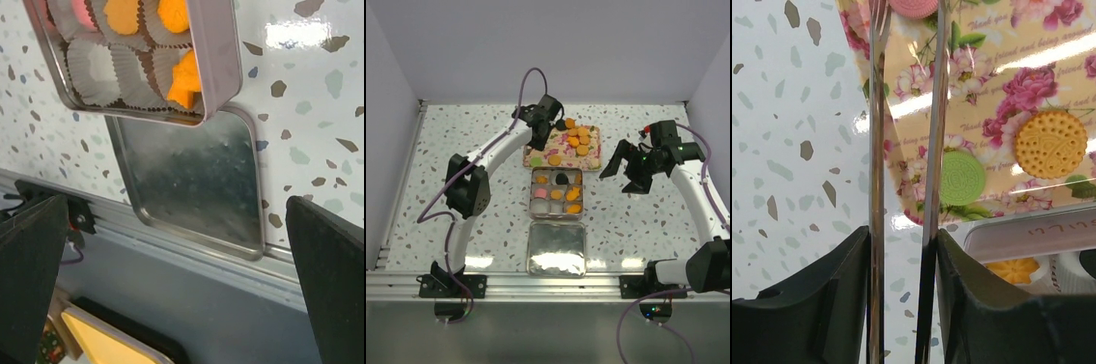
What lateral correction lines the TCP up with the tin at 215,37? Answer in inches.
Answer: right 1.1 inches
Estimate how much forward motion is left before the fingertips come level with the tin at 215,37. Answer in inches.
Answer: approximately 6.5 inches
